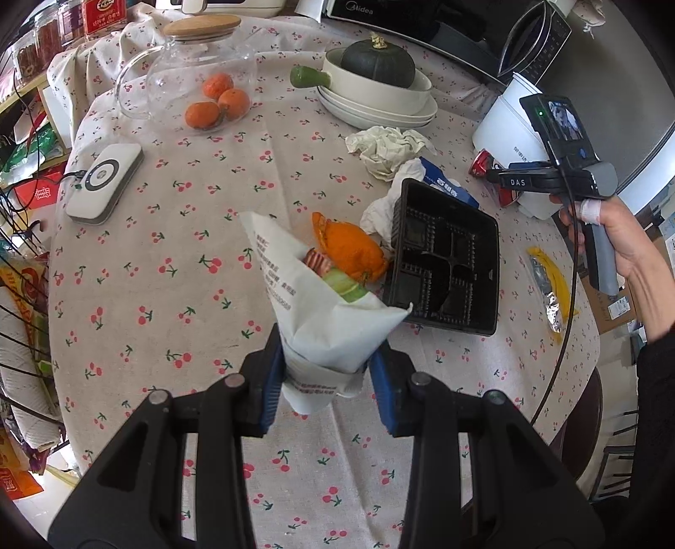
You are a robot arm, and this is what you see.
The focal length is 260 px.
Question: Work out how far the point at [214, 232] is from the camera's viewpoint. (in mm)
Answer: 193 millimetres

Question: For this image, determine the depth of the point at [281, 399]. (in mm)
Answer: 153 millimetres

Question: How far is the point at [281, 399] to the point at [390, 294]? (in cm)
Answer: 10.3 centimetres

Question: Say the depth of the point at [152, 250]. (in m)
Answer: 0.172 metres

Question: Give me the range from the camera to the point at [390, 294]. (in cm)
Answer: 17.9 centimetres

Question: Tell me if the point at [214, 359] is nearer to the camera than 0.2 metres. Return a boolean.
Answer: true

